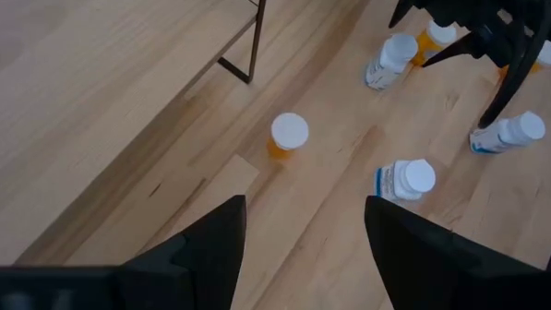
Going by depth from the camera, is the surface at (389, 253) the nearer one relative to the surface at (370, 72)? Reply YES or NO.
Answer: YES.
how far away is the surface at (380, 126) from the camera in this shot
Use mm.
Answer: 451
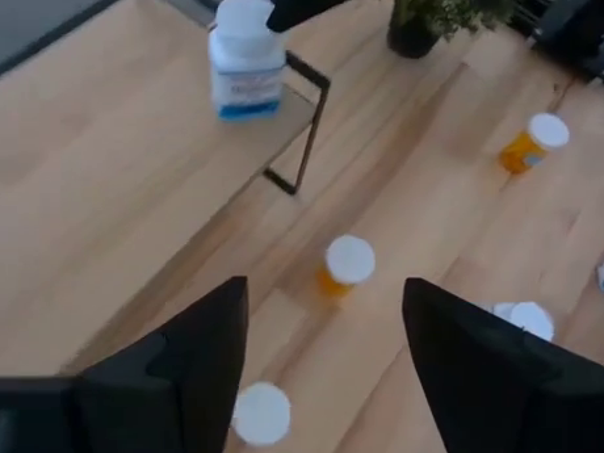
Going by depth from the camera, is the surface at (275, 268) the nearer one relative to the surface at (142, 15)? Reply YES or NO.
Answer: NO.
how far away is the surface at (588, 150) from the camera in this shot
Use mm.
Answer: 563
